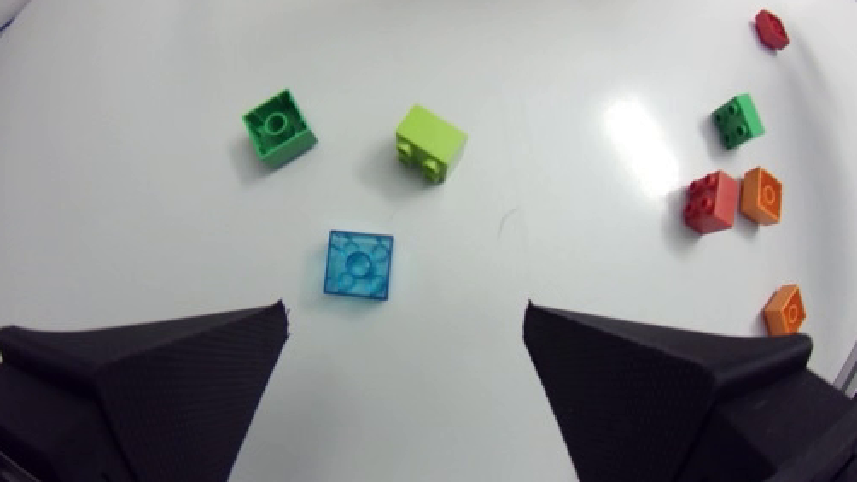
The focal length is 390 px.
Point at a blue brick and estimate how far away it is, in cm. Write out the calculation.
Pixel: (357, 264)
Edges: (327, 261), (390, 268)
Span in pixels = sqrt((390 - 327)**2 + (268 - 261)**2) = 63 px
Real span ~ 3.1 cm
Distance from the camera = focal length * real span / span in pixels = 390 * 3.1 / 63 = 19.2 cm
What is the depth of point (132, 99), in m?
0.237
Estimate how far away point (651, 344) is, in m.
0.054
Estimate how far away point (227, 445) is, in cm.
7.0
